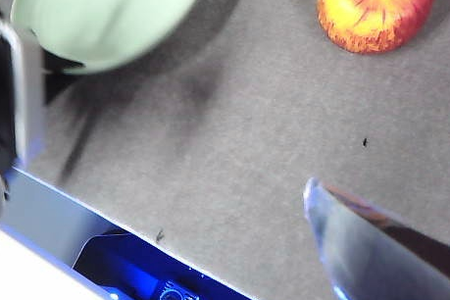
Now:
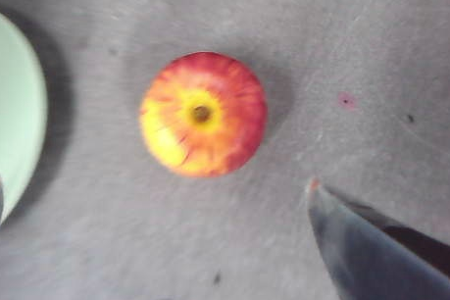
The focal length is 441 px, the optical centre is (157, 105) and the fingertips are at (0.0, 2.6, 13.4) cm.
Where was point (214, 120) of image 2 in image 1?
out of view
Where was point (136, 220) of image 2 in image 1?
[294, 92]
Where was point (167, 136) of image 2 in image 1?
[345, 0]
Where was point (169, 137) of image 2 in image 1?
[346, 1]
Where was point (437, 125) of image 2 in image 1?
out of view
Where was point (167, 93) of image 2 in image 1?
out of view
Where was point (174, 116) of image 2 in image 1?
out of view
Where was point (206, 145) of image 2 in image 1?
[380, 8]
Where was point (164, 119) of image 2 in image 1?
out of view
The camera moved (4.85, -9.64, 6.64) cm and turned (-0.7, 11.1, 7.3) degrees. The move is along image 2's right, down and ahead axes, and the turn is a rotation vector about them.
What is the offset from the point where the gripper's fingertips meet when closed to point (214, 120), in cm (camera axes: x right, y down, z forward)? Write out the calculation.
In image 1: out of view, so can't triangulate
Depth ≈ 22.8 cm
Right of the camera = (x − centre x) × depth ÷ focal length = (214 − 157) × 22.8 ÷ 441 = 2.9 cm
Down from the camera = (y − centre y) × depth ÷ focal length = (120 − 105) × 22.8 ÷ 441 = 0.8 cm
From the fingertips = (right, down, depth) − fingertips = (2.9, 0.8, 22.8) − (0.0, 2.6, 13.4) = (2.9, -1.8, 9.4) cm
Between the fingers? no
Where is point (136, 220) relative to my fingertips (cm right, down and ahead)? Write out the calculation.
In image 1: (294, 92)
Lens distortion: small
With the camera's turn undone = (294, 92) rotated by (0.7, -11.1, -7.3) degrees = (202, 76)
Disparity in y = 76 − 220 = -144 px
Pixels from centre = 76 − 105 = -29 px
Depth = (focal length × move down − pixels from centre × move ahead) ÷ disparity = (441 × (-9.64) − (-29) × 6.64) ÷ (-144) = (-4251.24 − (-192.56)) ÷ (-144) = -4058.68 ÷ (-144) = 28.2 cm
Right of the camera = (x − centre x) × depth ÷ focal length = (136 − 157) × 28.2 ÷ 441 = -1.3 cm
Down from the camera = (y − centre y) × depth ÷ focal length = (220 − 105) × 28.2 ÷ 441 = 7.4 cm
From the fingertips = (right, down, depth) − fingertips = (-1.3, 7.4, 28.2) − (0.0, 2.6, 13.4) = (-1.3, 4.8, 14.8) cm
Between the fingers? no
